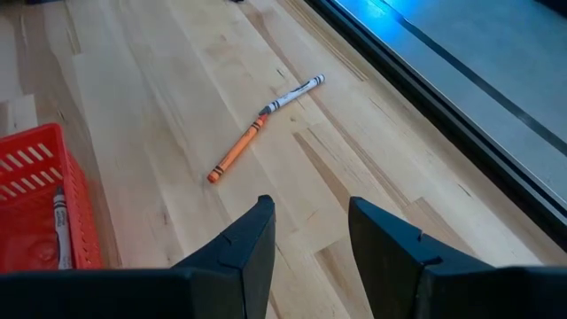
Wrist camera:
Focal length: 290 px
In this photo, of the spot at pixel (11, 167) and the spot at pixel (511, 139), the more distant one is the spot at pixel (511, 139).
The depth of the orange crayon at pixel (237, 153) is 10.8 inches.
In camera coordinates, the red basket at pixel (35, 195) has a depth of 9.5 inches.
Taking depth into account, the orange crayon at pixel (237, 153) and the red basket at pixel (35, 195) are 6.9 inches apart.
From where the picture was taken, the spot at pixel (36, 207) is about 9.4 inches away.
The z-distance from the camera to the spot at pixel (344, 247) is 9.2 inches.
